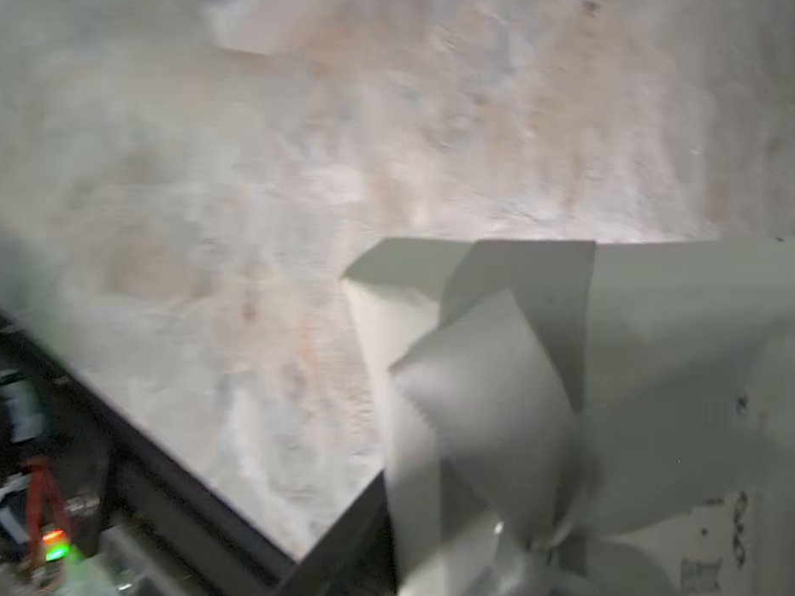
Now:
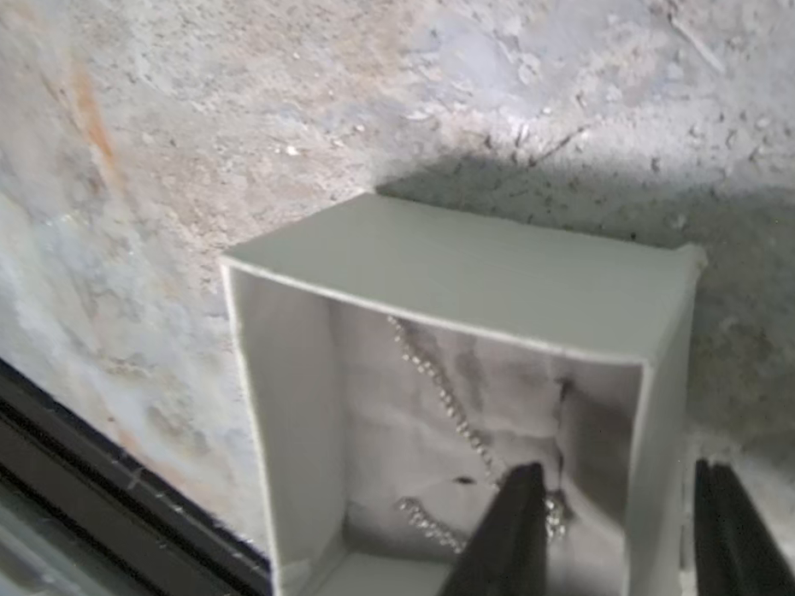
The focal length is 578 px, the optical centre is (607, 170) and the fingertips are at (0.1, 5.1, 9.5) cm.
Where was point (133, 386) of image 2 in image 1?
[304, 507]
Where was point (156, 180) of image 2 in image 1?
[335, 376]
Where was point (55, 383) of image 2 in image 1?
[256, 512]
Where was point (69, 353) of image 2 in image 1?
[267, 490]
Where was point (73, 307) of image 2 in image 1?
[275, 458]
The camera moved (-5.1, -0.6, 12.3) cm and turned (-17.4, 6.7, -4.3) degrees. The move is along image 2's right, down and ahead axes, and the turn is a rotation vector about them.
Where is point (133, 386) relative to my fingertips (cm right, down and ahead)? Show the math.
Match in image 1: (304, 507)
Lens distortion: small
Corrected for the turn = (304, 507) rotated by (17.4, -6.7, 4.3) degrees = (236, 292)
Parallax in x = 236 - 133 = 103 px
Pixels from centre = 236 - 607 = -371 px
Depth = (focal length * move right - pixels from centre * move ahead) / parallax = (578 * (-5.1) - (-371) * 12.3) / 103 = (-2947.8 - (-4563.3)) / 103 = 1615.5 / 103 = 15.7 cm
Right of the camera: about -13.0 cm
Down from the camera: about 5.5 cm
From the fingertips = (right, down, depth) - fingertips = (-13.0, 5.5, 15.7) - (0.1, 5.1, 9.5) = (-13.1, 0.4, 6.2) cm
Is that point where the fingertips would close? no
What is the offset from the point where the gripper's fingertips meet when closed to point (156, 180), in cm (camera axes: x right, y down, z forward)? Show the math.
Match in image 1: (335, 376)
Lens distortion: small
Corrected for the turn = (335, 376) rotated by (17.4, -6.7, 4.3) degrees = (257, 176)
Parallax in x = 257 - 156 = 101 px
Pixels from centre = 257 - 607 = -350 px
Depth = (focal length * move right - pixels from centre * move ahead) / parallax = (578 * (-5.1) - (-350) * 12.3) / 101 = (-2947.8 - (-4305)) / 101 = 1357.2 / 101 = 13.4 cm
Right of the camera = (x - centre x) * depth / focal length = (156 - 607) * 13.4 / 578 = -10.5 cm
Down from the camera = (y - centre y) * depth / focal length = (180 - 170) * 13.4 / 578 = 0.2 cm
From the fingertips = (right, down, depth) - fingertips = (-10.5, 0.2, 13.4) - (0.1, 5.1, 9.5) = (-10.6, -4.9, 3.9) cm
Is that point where the fingertips would close? no
